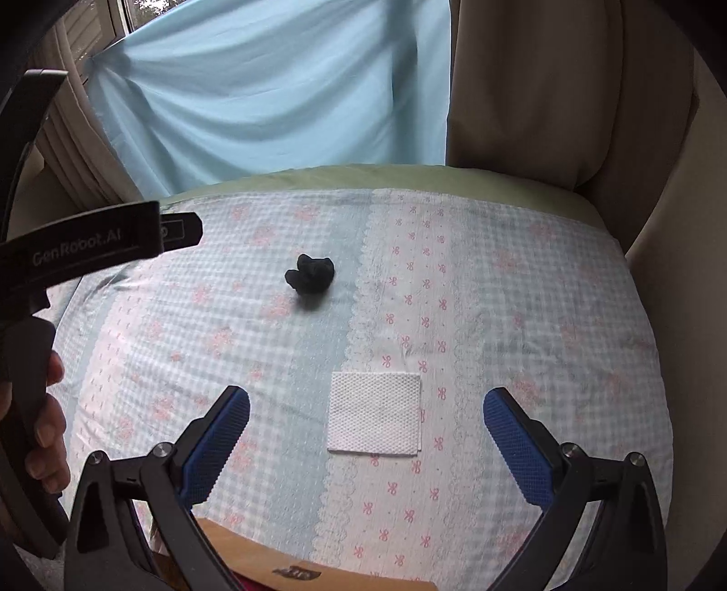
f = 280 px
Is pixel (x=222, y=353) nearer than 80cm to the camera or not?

Yes.

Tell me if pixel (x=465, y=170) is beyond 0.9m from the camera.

No.

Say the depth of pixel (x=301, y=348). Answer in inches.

14in.

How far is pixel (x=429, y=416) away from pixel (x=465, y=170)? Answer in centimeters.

48cm.

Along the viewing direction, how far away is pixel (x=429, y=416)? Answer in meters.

0.29m.

